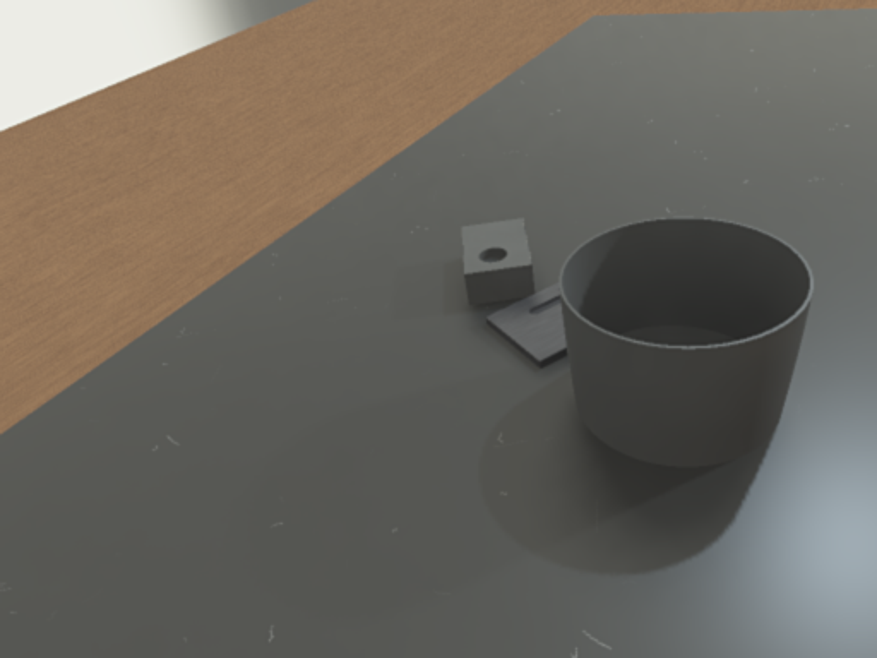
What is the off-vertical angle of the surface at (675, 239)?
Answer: 2°
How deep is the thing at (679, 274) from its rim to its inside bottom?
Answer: 3.5 in
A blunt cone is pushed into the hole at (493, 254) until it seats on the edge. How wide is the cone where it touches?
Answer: 1.0 in
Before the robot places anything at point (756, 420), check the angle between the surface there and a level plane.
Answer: 86°
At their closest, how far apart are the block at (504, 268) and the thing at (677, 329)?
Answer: 3.7 in
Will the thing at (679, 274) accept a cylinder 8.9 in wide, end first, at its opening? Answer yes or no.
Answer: No
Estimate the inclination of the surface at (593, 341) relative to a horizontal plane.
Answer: 88°
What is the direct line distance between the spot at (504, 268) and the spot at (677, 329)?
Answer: 5.9 in
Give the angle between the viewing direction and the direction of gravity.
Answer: 55°
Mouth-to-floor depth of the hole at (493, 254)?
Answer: 0.4 in
